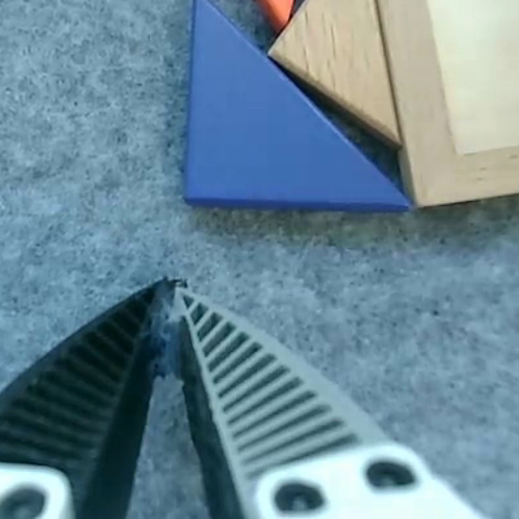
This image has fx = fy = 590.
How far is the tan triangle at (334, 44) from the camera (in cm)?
11.6
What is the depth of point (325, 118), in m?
0.120
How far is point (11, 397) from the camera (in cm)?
9.0
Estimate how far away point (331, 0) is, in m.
0.121
